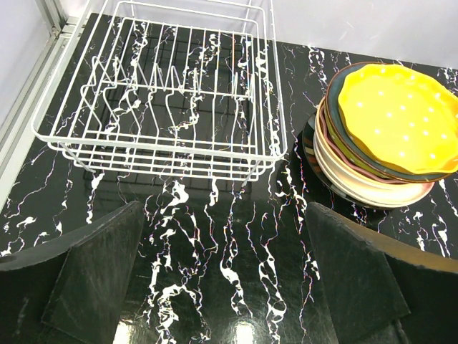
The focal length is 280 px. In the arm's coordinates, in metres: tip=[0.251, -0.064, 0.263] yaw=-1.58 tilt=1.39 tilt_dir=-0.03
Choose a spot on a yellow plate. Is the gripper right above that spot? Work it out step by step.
Yellow plate: pixel (399, 115)
Where the gripper would land: (199, 285)
Error right in the image ≈ 0.270 m
Error up in the image ≈ 0.225 m
Image right, in the arm's axes = (cos(yaw), sin(yaw)) = (cos(-1.58), sin(-1.58)) = (-0.009, -1.000)
Image up, in the arm's axes = (-sin(yaw), cos(yaw)) = (1.000, -0.009)
Move = error right · image right + error up · image up = 0.270 · (-0.009, -1.000) + 0.225 · (1.000, -0.009) = (0.223, -0.272) m
Goal = tip + move = (0.251, -0.064) + (0.223, -0.272) = (0.474, -0.336) m
Distance to move = √(0.223² + (-0.272)²) = 0.352 m
Lined up (within 0.02 m)? 0.352 ≥ 0.02, so no
